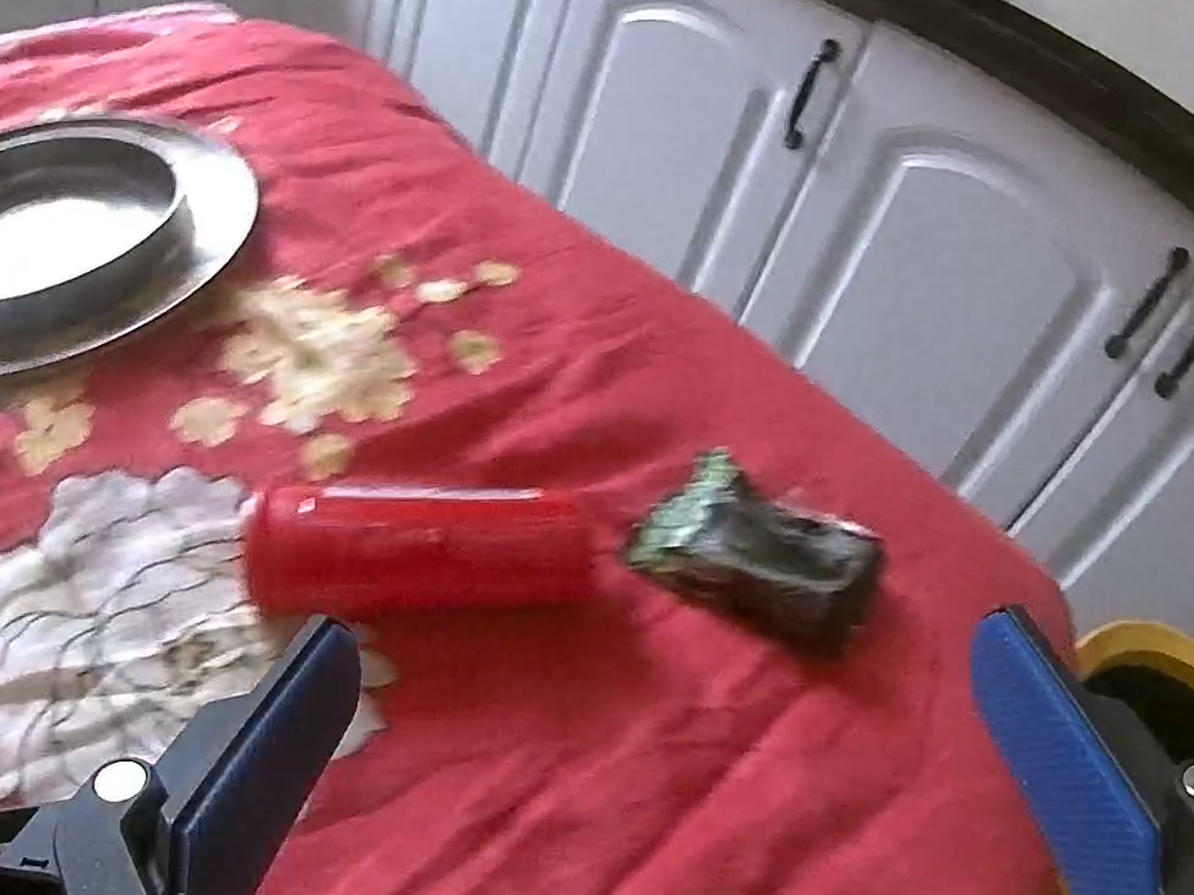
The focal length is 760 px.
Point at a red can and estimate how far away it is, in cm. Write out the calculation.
Pixel: (421, 549)
Opposite edges: (420, 485), (420, 614)
Apparent size = 614 - 485 = 129 px
Physical size ≈ 3.3 cm
Distance from the camera = focal length · physical size / apparent size = 760 · 3.3 / 129 = 19.4 cm
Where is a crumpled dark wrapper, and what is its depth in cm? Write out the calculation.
Pixel: (762, 561)
Opposite edges: (660, 500), (866, 614)
Apparent size = √((866 - 660)² + (614 - 500)²) = 235 px
Physical size ≈ 7.5 cm
Distance from the camera = focal length · physical size / apparent size = 760 · 7.5 / 235 = 24.3 cm
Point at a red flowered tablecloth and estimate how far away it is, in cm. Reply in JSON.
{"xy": [609, 842], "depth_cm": 15.7}
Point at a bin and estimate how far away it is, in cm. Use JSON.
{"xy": [1190, 683], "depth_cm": 36.7}
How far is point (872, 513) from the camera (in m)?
0.270
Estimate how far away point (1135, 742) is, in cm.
7.5
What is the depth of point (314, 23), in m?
1.235
